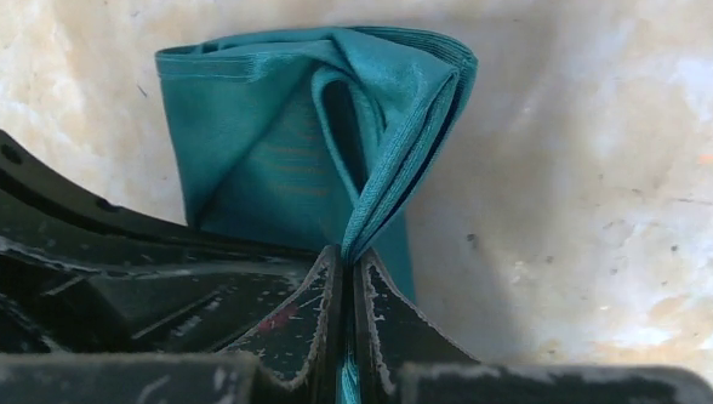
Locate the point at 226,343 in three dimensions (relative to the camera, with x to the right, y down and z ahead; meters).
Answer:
(-0.045, 0.049, 0.186)

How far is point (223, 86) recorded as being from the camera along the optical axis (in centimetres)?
18.8

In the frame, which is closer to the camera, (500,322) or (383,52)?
(383,52)

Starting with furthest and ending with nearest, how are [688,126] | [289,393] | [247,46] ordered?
[247,46] → [688,126] → [289,393]

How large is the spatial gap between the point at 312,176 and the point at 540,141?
78 millimetres

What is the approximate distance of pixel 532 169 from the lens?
0.544 feet

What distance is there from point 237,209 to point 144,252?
48mm

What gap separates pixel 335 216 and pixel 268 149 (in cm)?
3.5

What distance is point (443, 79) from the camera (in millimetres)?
134

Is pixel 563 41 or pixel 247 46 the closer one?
pixel 563 41

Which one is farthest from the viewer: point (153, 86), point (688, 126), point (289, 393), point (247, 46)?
point (153, 86)

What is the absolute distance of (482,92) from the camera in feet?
0.546

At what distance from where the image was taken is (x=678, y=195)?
14.9cm

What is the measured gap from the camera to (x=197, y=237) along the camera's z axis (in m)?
0.184

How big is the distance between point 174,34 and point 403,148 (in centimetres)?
13.3

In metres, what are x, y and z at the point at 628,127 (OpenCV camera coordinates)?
(0.080, -0.022, 0.150)

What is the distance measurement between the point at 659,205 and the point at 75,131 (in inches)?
10.03

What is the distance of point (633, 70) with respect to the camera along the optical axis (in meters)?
0.146

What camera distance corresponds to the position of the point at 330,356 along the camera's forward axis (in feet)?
0.262

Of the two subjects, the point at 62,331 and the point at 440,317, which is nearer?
the point at 62,331

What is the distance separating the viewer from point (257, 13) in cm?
19.6

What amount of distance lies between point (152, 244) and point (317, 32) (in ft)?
0.293

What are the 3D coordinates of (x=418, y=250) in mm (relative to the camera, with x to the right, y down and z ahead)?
(23, 17, 191)
